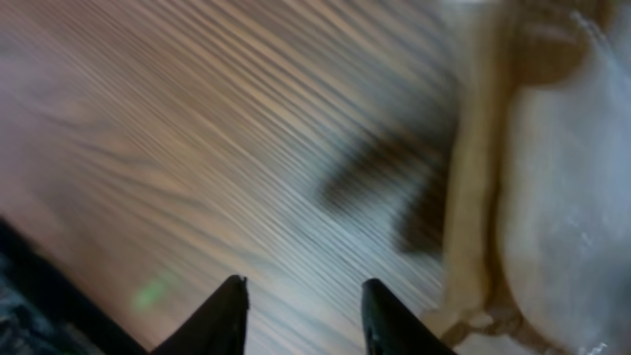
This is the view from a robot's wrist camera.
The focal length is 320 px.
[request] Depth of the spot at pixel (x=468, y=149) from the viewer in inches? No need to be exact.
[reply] 3 inches
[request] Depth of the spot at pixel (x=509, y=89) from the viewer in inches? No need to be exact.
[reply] 3 inches
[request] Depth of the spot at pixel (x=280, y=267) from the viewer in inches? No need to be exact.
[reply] 5 inches
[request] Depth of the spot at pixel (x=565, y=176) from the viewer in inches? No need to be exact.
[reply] 3 inches
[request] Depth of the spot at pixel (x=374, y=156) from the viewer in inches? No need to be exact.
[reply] 4 inches
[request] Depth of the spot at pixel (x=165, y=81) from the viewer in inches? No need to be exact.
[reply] 5 inches
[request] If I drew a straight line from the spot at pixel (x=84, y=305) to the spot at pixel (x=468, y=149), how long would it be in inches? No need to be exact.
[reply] 12 inches
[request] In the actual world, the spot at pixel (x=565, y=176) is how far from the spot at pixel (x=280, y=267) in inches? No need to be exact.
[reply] 4 inches
